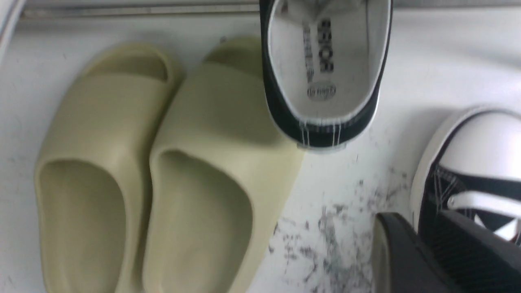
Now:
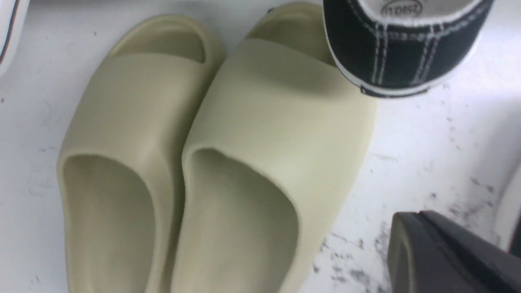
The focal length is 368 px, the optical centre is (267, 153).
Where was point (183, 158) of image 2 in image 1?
[151, 159]
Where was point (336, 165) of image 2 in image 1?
[280, 160]
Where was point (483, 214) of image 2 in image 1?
[401, 195]
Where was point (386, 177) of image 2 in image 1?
[323, 170]
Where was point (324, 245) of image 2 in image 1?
[276, 229]
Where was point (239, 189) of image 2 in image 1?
[201, 185]
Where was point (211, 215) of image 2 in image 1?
[177, 208]
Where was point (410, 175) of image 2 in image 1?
[342, 167]
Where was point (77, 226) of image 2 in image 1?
[53, 226]
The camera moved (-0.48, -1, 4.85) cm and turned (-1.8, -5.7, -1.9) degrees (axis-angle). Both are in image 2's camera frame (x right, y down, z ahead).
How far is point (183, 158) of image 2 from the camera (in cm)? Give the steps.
In image 1: (151, 159)
Lens distortion: small
Without the rotation = (151, 159) rotated by (1.8, 5.7, 1.9) degrees = (190, 144)
Shift in y = 144 - 158 = -14 px
Pixels from centre = 144 - 153 = -9 px
Depth = (focal length × move down - pixels from centre × move ahead) / shift = (368 × (-1) - (-9) × 4.85) / (-14) = (-368 - (-43.65)) / (-14) = -324.35 / (-14) = 23.2 cm
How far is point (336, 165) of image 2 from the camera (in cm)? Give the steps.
In image 1: (280, 160)
Lens distortion: small
Without the rotation = (280, 160) rotated by (1.8, 5.7, 1.9) degrees = (317, 149)
Shift in x = 317 - 336 = -19 px
Pixels from centre = 317 - 267 = 50 px
Depth = (focal length × move right - pixels from centre × move ahead) / shift = (368 × (-0.48) - 50 × 4.85) / (-19) = (-176.64 - 242.5) / (-19) = -419.14 / (-19) = 22.1 cm
